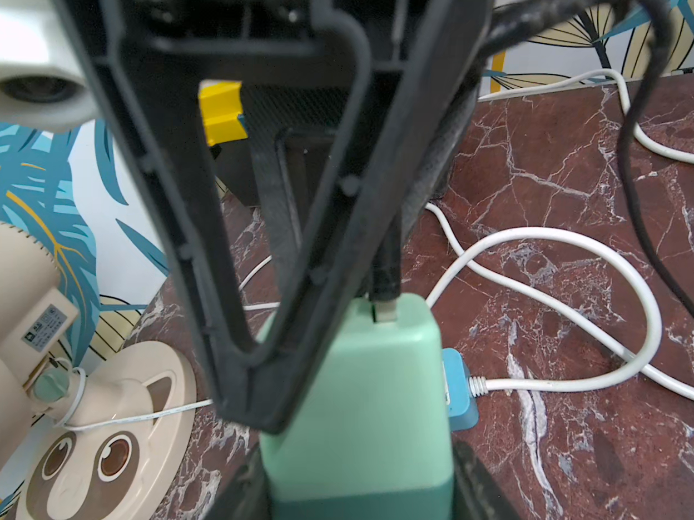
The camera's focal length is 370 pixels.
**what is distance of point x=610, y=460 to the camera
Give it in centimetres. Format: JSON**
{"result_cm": 24.2}

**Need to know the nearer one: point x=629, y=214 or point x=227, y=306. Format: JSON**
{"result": "point x=227, y=306"}

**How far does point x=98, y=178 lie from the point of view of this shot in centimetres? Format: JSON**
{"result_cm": 53.8}

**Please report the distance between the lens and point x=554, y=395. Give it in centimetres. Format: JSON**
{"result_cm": 27.6}

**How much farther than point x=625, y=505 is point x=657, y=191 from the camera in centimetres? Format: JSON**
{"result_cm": 9.6}

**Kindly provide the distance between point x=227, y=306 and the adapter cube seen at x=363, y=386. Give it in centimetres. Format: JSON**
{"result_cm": 3.0}

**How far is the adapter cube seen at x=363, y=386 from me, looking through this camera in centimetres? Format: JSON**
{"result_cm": 7.5}

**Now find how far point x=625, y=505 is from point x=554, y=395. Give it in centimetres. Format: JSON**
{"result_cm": 6.9}

